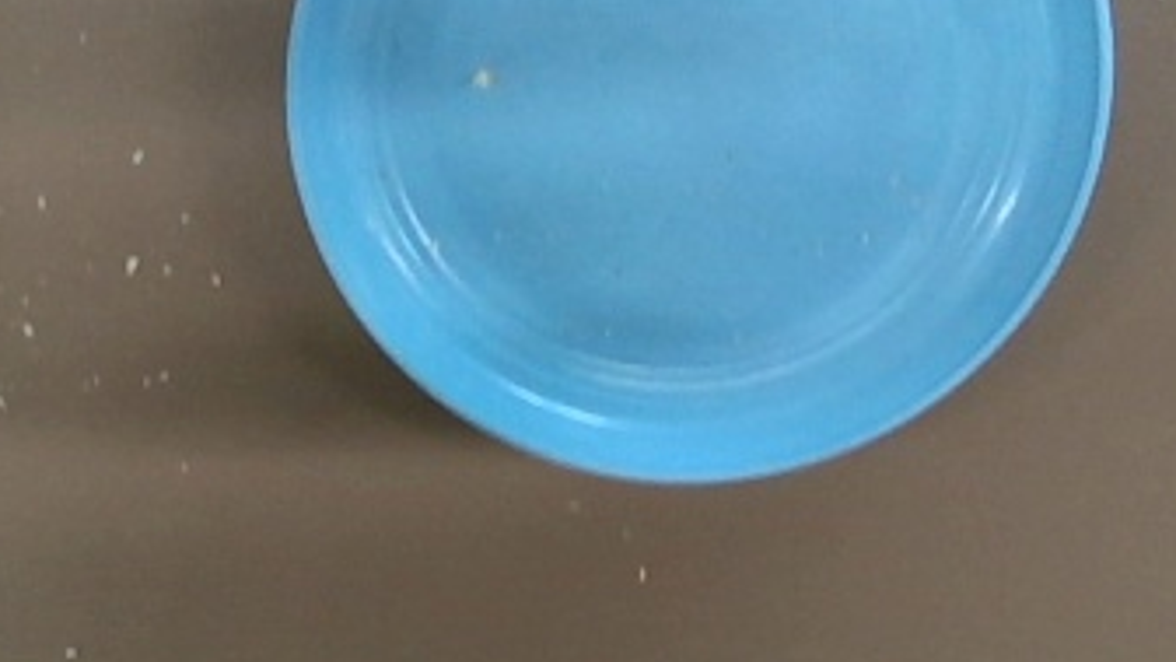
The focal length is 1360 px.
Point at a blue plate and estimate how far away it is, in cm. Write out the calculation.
Position in the image: (701, 85)
Opposite edges: (288, 75), (1111, 75)
Size in pixels = 1111 - 288 = 823 px
True size ≈ 19.7 cm
Distance = focal length × true size / size in pixels = 1360 × 19.7 / 823 = 32.6 cm
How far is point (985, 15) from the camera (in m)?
0.332
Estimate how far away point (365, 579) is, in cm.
40.0
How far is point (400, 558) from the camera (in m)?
0.398
